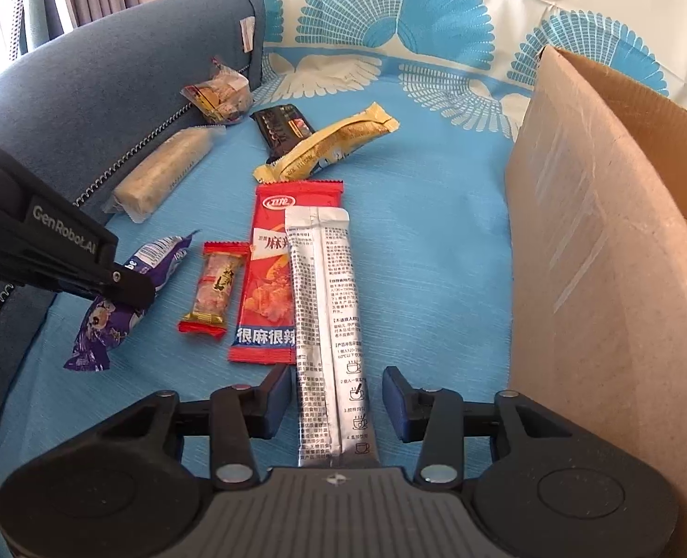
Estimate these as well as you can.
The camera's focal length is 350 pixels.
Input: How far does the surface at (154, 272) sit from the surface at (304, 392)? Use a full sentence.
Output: The vector from the surface at (304, 392) to the surface at (154, 272) has a length of 0.121m.
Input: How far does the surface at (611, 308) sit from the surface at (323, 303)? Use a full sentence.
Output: The vector from the surface at (323, 303) to the surface at (611, 308) has a length of 0.121m.
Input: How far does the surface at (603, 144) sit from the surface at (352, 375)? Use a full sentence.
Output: The vector from the surface at (352, 375) to the surface at (603, 144) has a length of 0.142m.
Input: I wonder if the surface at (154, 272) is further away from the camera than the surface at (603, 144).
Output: yes
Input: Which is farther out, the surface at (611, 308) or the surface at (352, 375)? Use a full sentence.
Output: Between the surface at (611, 308) and the surface at (352, 375), the more distant from the lens is the surface at (352, 375).
